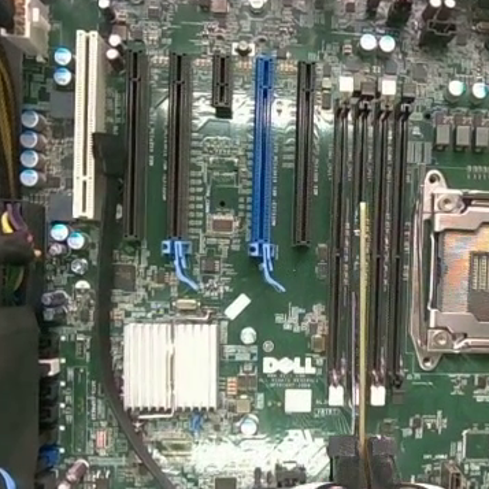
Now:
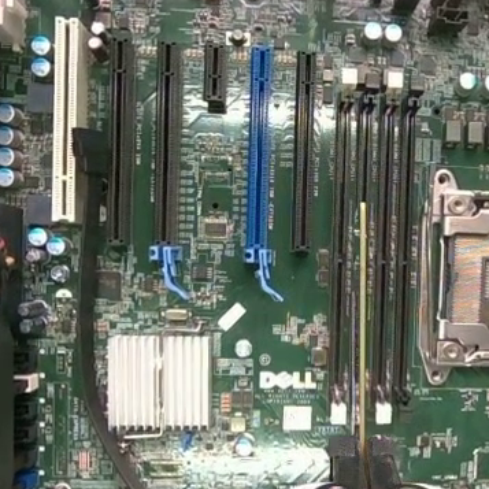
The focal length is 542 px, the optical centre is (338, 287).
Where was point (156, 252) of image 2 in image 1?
[168, 246]
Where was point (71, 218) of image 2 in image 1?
[90, 215]
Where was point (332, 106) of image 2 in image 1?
[330, 111]
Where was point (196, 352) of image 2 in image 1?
[205, 339]
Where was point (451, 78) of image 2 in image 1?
[441, 85]
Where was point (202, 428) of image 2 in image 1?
[209, 409]
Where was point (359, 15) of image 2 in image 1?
[355, 27]
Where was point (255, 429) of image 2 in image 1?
[259, 410]
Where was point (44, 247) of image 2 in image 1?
[65, 241]
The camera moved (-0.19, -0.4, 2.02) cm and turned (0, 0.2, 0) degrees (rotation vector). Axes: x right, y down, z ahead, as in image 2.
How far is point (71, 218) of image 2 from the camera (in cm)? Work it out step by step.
Match in image 1: (90, 215)
Lens distortion: small
Without the rotation = (90, 215) rotated by (0, -0.2, 0) degrees = (88, 215)
Parallax in x = 88 - 71 = 17 px
Pixels from centre = 88 - 338 = -250 px
Depth = (focal length × move right - pixels from centre × move ahead) / parallax = (542 × (-0.19) - (-250) × 2.02) / 17 = (-102.98 - (-505)) / 17 = 402.02 / 17 = 23.6 cm
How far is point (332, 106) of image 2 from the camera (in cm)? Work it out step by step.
Match in image 1: (330, 111)
Lens distortion: small
Without the rotation = (330, 111) rotated by (0, -0.2, 0) degrees = (328, 111)
Parallax in y = 111 - 106 = 5 px, too small to triangulate
Depth ≈ 25.2 cm
